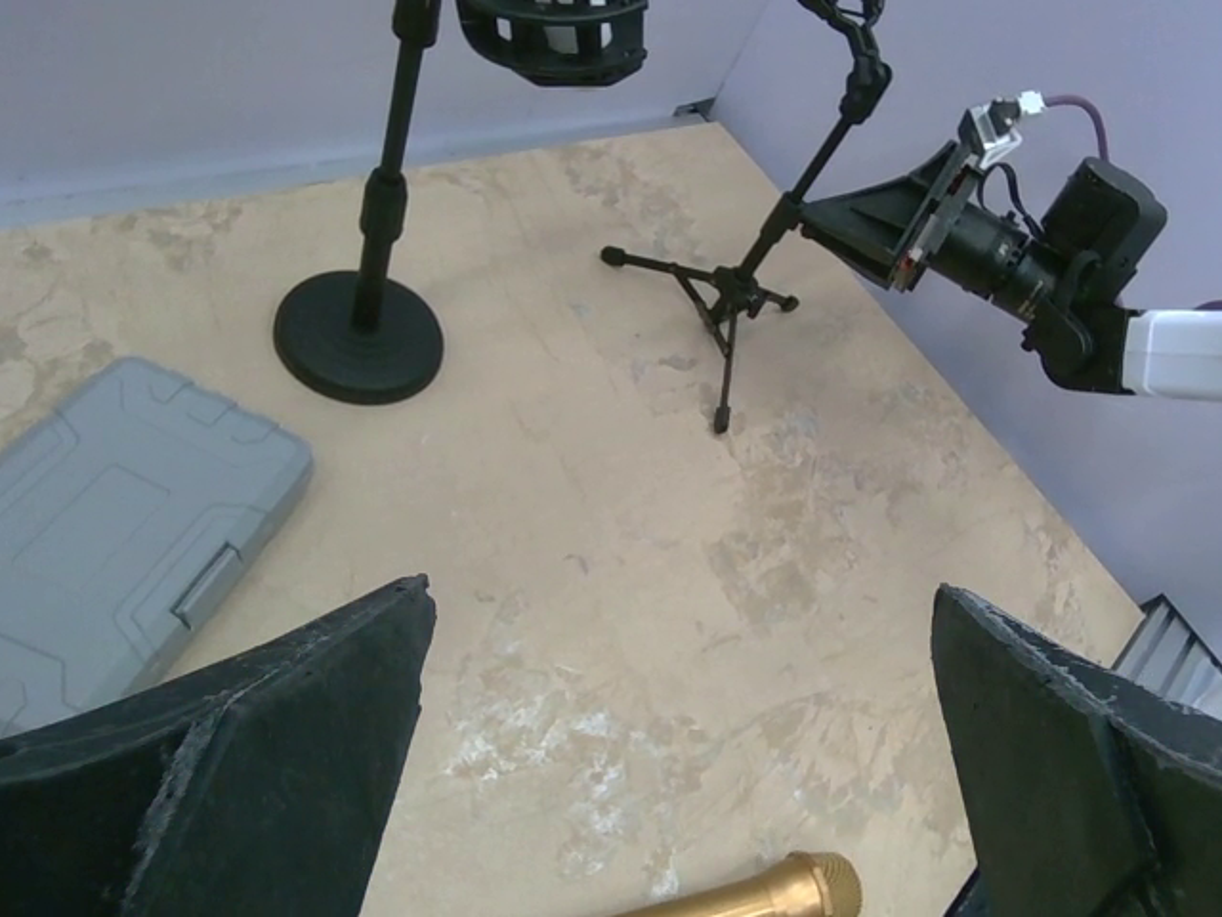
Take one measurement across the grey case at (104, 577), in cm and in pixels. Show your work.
Physical span ≈ 13.1 cm
Edges: (2, 454), (173, 660)
Apparent span = √((173 - 2)² + (660 - 454)²) = 268 px
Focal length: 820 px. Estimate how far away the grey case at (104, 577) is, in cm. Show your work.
Depth = focal length · physical span / apparent span = 820 · 13.1 / 268 = 40.1 cm
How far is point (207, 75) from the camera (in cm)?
54.4
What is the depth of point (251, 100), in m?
0.579
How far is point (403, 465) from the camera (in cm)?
54.0
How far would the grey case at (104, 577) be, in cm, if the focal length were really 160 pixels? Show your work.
Depth = focal length · physical span / apparent span = 160 · 13.1 / 268 = 7.8 cm
